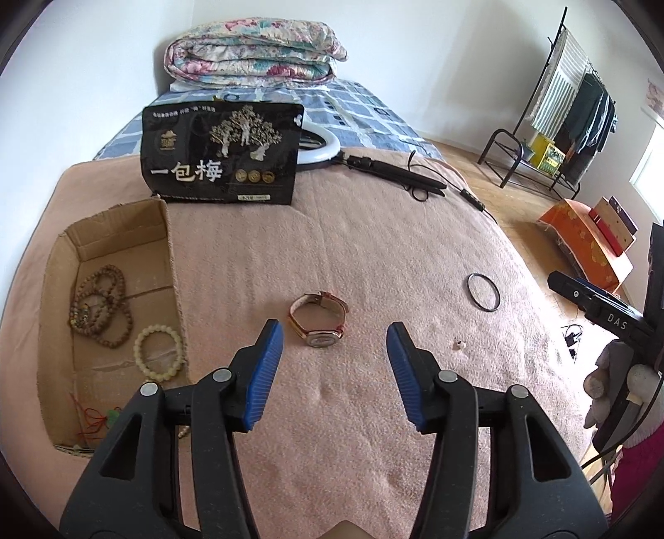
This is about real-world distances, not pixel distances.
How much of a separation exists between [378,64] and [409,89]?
292mm

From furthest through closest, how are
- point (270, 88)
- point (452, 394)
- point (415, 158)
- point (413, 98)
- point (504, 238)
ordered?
point (413, 98)
point (270, 88)
point (415, 158)
point (504, 238)
point (452, 394)

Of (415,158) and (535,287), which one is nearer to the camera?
(535,287)

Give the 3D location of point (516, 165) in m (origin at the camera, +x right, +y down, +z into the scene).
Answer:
(1.283, -0.675, 1.360)

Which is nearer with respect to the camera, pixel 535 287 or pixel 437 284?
pixel 437 284

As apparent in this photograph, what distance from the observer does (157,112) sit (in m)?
0.24

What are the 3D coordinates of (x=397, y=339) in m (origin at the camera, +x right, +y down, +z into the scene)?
(0.026, 0.032, 0.098)

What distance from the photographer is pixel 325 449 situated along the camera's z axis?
0.18m

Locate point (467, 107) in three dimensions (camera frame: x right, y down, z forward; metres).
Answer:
(1.039, -1.188, 1.511)

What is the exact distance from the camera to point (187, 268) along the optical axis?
10.51 inches

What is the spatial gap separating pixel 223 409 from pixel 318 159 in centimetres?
43.2

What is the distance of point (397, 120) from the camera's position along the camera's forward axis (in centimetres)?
85.5

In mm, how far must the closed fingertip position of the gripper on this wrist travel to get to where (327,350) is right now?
128

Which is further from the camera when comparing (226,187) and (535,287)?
(535,287)

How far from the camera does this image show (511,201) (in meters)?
1.42

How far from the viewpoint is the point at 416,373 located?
3.04 inches

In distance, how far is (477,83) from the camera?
4.393 ft

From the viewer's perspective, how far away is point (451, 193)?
1.708ft

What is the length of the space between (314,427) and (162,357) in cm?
15.7

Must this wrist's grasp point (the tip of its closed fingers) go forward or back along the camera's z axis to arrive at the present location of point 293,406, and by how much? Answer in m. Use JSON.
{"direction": "forward", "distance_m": 0.071}

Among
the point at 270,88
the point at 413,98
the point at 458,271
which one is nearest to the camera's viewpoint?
the point at 458,271

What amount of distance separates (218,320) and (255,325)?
4.0 centimetres

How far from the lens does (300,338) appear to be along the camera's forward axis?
0.814 feet

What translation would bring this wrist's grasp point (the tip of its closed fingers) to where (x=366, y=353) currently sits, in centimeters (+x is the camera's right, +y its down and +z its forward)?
(3.5, 6.1, 12.0)

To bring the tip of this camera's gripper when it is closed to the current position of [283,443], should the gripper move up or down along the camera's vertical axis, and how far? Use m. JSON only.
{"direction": "down", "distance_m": 0.124}

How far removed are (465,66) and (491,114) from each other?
52.2cm
